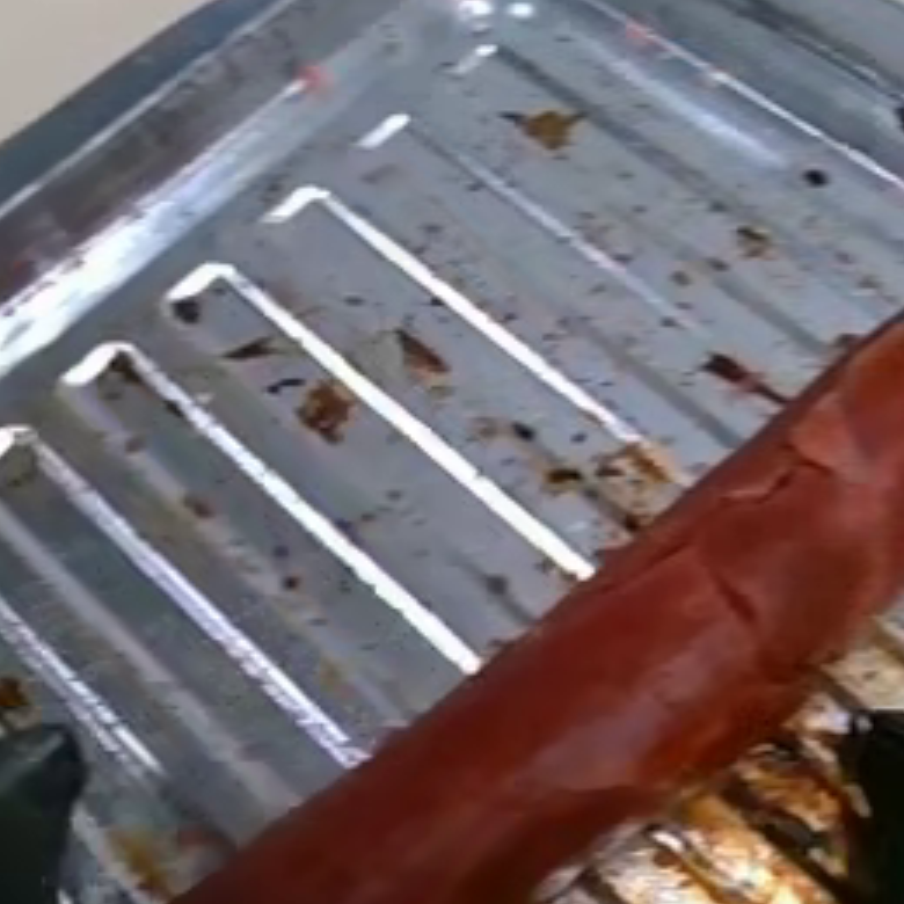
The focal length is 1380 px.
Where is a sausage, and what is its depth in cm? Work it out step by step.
Location: (683, 651)
Edge pixels: (534, 629), (670, 797)
Apparent size = √((670 − 534)² + (797 − 629)²) = 216 px
True size ≈ 1.6 cm
Depth = focal length × true size / apparent size = 1380 × 1.6 / 216 = 10.2 cm
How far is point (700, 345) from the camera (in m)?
0.135
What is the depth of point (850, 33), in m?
0.148
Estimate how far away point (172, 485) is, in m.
0.132
